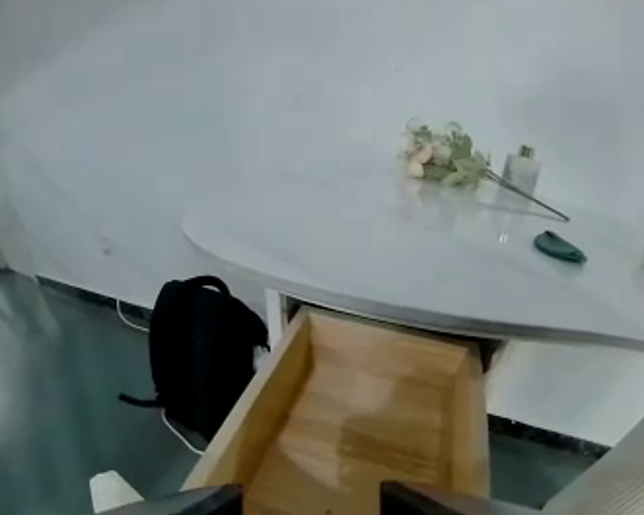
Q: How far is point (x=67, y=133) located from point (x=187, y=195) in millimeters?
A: 749
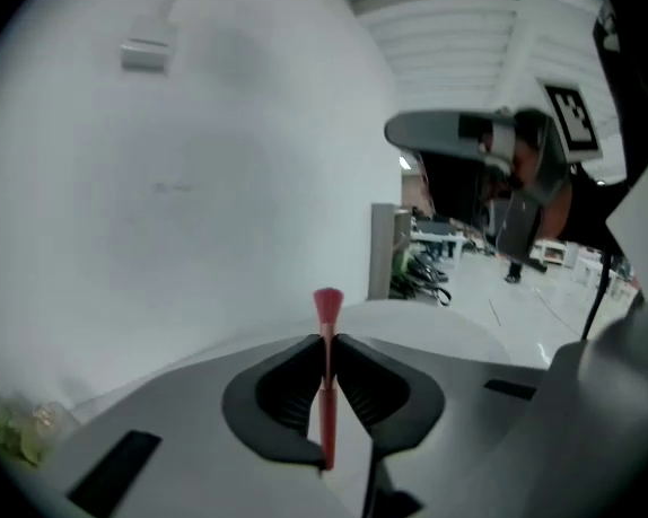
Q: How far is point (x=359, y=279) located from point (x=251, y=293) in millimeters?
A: 688
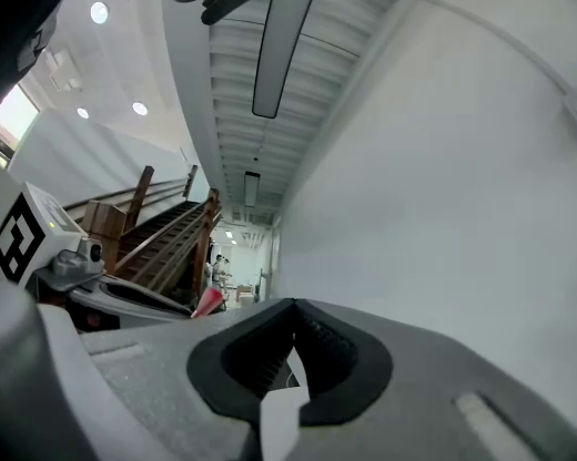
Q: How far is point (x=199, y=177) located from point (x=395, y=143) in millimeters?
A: 4620
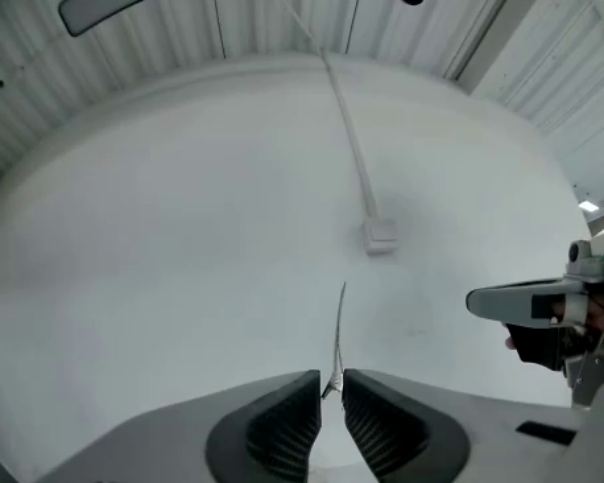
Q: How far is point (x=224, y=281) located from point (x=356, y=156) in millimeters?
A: 540
